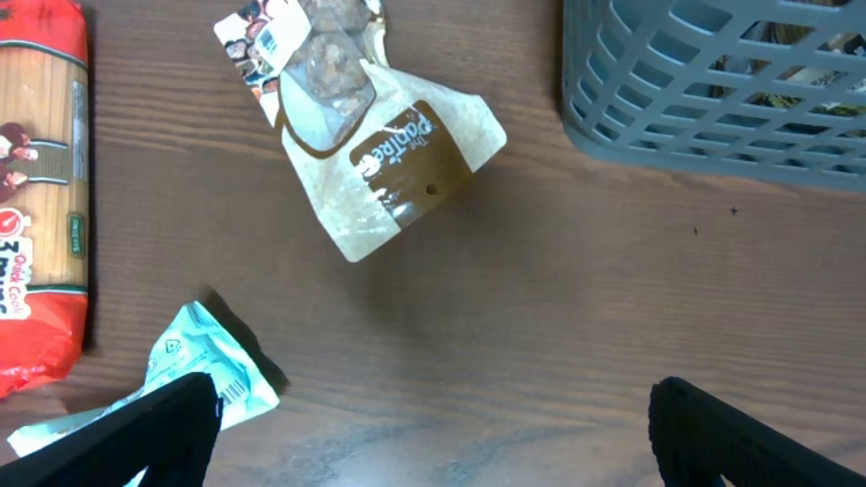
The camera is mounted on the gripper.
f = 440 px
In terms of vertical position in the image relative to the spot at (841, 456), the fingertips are further up.
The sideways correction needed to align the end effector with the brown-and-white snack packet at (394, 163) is 2.9 centimetres to the left.
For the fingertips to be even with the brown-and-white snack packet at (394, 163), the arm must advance 23.0 centimetres.
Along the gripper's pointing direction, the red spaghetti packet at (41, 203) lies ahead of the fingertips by 20.1 centimetres.
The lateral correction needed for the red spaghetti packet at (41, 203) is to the left.
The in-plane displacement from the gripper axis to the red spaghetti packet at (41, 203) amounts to 26.3 centimetres to the left and 3.1 centimetres down.
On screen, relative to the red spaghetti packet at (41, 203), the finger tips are lower.
